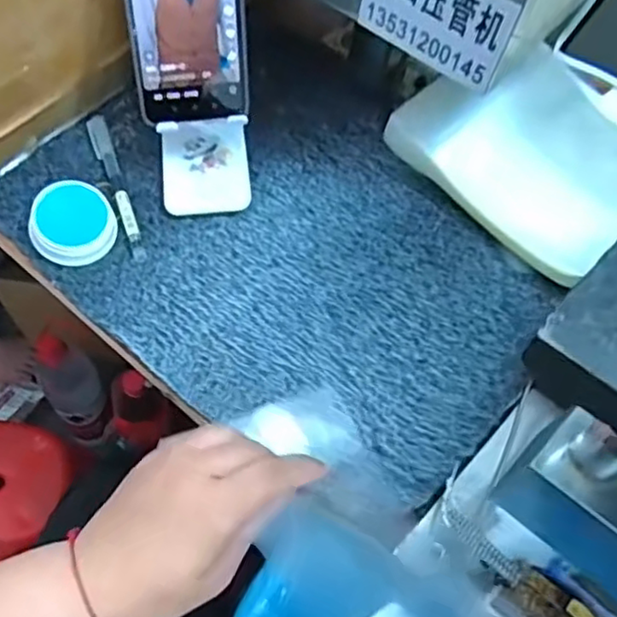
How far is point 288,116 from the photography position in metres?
0.572

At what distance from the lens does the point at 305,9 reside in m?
0.637

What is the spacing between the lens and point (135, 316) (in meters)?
0.462

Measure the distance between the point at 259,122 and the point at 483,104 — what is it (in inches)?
6.81

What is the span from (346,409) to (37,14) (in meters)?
0.331

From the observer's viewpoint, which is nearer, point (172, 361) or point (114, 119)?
point (172, 361)

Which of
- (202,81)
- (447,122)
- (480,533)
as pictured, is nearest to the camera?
(480,533)

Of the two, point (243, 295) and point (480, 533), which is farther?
point (243, 295)

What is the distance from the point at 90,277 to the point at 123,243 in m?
0.038

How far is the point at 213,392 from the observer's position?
43.8cm

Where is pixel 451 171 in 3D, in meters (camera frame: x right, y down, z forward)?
(0.105, -0.101, 0.538)

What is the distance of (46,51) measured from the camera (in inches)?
18.38

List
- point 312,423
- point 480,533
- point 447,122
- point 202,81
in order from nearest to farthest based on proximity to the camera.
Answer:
point 480,533, point 312,423, point 202,81, point 447,122

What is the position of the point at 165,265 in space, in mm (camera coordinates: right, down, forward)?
(-108, -31, 486)

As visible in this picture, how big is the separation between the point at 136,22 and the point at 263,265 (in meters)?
0.183

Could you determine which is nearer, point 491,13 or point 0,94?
point 491,13

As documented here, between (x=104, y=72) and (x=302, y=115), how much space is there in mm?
163

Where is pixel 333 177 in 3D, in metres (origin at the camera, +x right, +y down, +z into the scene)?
(0.016, -0.101, 0.547)

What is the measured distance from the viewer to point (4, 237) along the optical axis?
1.624ft

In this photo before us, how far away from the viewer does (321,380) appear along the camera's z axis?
1.486 feet

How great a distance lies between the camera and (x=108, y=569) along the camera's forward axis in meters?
0.325

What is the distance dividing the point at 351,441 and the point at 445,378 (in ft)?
0.266

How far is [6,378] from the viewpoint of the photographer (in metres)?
1.124
